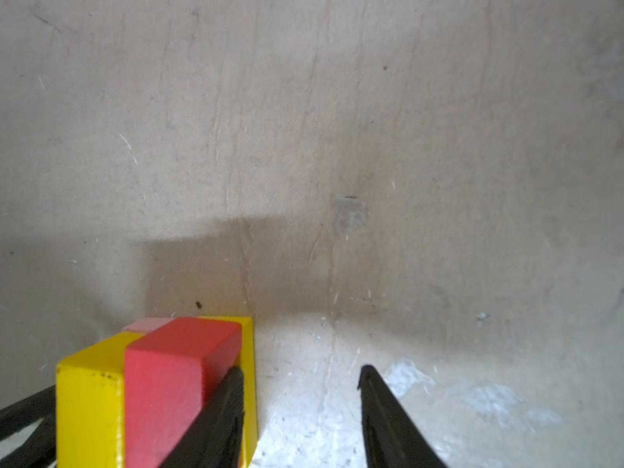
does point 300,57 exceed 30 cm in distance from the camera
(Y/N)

N

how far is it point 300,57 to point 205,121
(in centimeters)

5.3 cm

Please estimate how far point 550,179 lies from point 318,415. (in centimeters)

13.3 cm

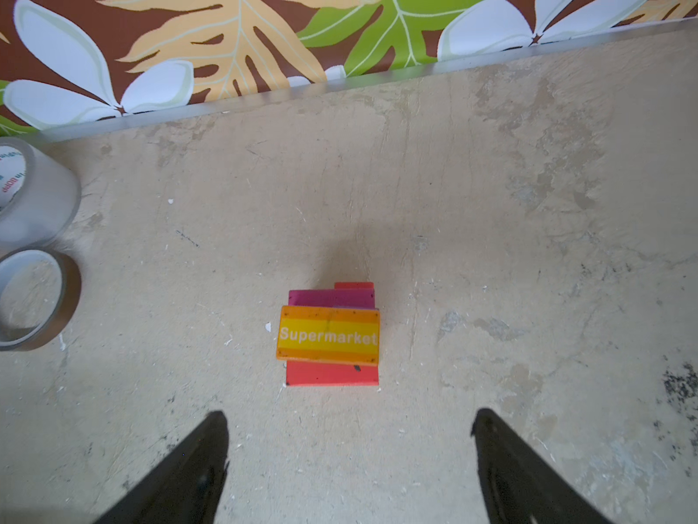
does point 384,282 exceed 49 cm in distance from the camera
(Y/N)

N

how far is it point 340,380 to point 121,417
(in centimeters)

20.2 cm

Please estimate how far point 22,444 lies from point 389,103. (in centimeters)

44.7 cm

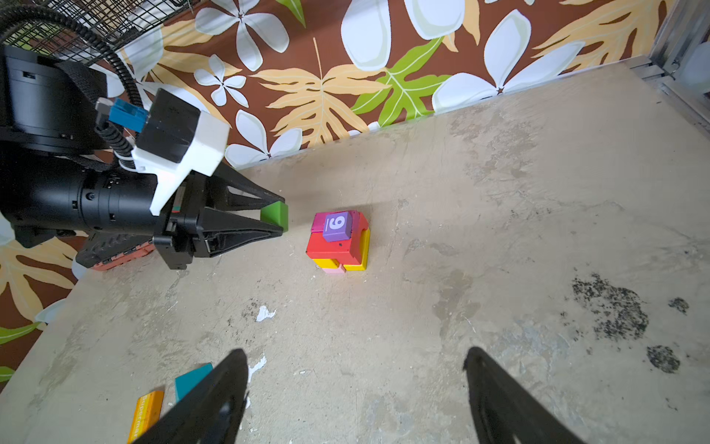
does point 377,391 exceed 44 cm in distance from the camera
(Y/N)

N

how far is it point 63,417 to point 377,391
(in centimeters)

50.1 cm

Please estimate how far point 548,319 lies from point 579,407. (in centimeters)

6.5 cm

